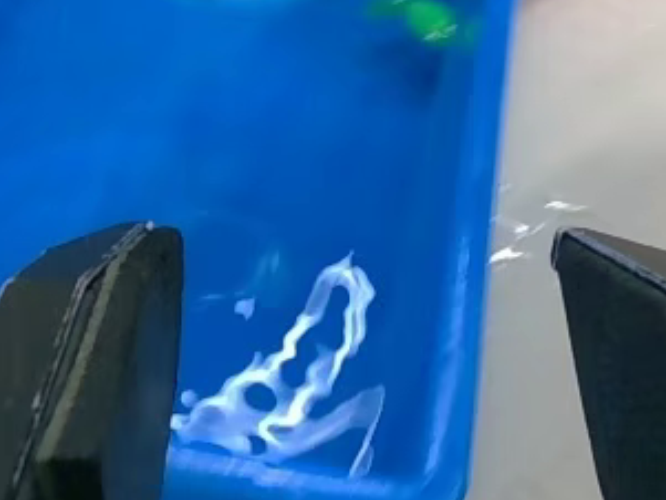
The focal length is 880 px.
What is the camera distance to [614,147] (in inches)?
13.23

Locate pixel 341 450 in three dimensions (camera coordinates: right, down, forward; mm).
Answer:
(2, 53, 234)

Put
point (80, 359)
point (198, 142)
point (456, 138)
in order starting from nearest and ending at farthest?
point (80, 359)
point (456, 138)
point (198, 142)

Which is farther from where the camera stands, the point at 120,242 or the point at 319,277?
the point at 319,277

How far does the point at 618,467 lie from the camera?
0.277 feet

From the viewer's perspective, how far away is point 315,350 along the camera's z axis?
24.9cm

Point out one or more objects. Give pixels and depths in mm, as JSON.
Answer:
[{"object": "blue plastic tub", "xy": [496, 5], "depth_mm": 248}]

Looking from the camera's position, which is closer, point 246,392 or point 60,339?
point 60,339

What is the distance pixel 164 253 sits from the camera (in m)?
0.085

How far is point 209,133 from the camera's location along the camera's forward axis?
0.295m

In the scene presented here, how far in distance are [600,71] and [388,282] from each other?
16.1 cm

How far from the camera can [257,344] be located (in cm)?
24.7

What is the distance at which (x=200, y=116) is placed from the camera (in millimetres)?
300

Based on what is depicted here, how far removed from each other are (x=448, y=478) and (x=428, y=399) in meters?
0.019

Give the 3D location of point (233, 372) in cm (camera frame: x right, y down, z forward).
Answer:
(-2.7, 3.3, 24.1)

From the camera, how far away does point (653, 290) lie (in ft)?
0.242

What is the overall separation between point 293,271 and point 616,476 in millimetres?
184

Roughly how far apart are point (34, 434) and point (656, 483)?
0.051 m
